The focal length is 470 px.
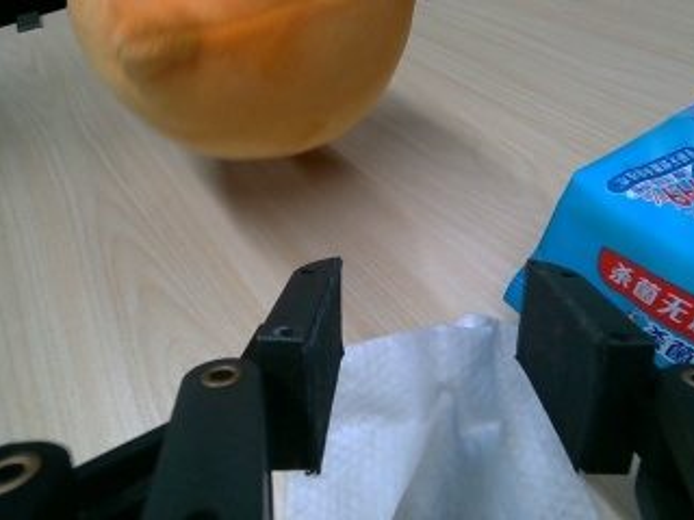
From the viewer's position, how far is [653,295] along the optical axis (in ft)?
0.38

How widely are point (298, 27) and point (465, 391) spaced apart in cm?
13.1

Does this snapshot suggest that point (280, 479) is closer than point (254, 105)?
Yes

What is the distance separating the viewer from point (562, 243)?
13.7cm

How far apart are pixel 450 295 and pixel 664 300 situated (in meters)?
0.08

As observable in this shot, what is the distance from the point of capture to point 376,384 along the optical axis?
0.15m

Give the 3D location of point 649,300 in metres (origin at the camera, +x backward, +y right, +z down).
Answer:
(-0.116, 0.079, 0.010)

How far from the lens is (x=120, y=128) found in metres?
0.32

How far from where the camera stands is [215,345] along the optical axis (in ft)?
0.62

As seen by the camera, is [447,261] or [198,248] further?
[198,248]

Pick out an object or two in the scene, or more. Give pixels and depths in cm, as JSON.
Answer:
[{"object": "white paper wipe", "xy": [437, 445], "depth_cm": 11.2}]

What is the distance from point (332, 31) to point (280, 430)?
14.0 centimetres

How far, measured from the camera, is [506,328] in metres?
0.17

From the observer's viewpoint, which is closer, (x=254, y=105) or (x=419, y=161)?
(x=254, y=105)

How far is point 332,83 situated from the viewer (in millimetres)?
179

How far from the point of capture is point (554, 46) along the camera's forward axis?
0.32 m

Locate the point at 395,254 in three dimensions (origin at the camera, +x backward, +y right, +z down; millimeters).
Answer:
(-207, 22, -2)

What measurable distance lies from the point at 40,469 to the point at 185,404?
16 millimetres
